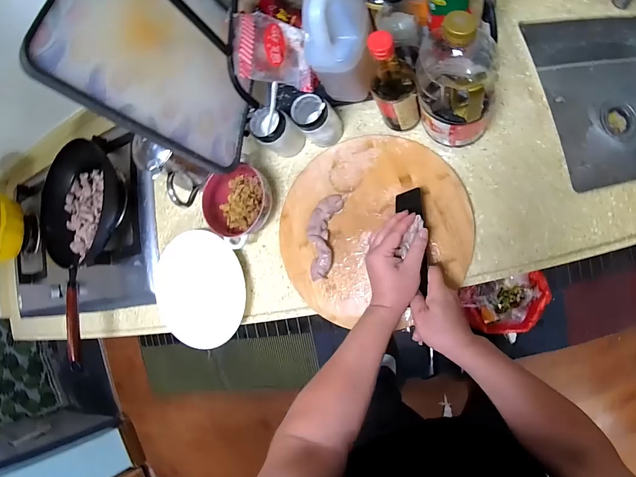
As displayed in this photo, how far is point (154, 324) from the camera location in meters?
0.787

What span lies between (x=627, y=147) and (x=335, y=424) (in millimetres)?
939

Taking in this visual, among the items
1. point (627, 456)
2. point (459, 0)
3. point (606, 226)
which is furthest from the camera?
point (627, 456)

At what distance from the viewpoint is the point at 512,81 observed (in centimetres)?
57.7

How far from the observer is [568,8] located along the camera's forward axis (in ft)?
1.771

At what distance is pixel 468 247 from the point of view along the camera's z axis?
0.574 m

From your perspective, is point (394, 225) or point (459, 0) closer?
point (459, 0)

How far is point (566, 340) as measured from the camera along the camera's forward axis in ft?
4.050

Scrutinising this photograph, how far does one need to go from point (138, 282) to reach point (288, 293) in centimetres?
37.4

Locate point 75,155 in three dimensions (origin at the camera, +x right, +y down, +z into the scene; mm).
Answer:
(-609, -190, 776)

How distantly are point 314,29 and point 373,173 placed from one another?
26.8 centimetres

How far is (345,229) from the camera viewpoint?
0.636 meters

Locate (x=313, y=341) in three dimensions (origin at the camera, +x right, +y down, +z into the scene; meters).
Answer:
(-0.028, 0.428, 1.540)

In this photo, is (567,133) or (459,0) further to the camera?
(567,133)

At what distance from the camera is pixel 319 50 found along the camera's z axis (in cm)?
48.2

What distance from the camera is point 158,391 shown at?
1768 mm

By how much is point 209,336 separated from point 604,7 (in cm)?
106.2

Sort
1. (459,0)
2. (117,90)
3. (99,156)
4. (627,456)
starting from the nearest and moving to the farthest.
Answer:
(459,0)
(117,90)
(99,156)
(627,456)

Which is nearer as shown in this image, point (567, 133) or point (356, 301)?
point (356, 301)

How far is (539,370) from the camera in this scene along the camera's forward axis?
126.9 cm

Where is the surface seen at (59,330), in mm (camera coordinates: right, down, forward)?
(-675, 237, 782)

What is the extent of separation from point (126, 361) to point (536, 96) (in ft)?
7.292

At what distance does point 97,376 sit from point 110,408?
0.669ft
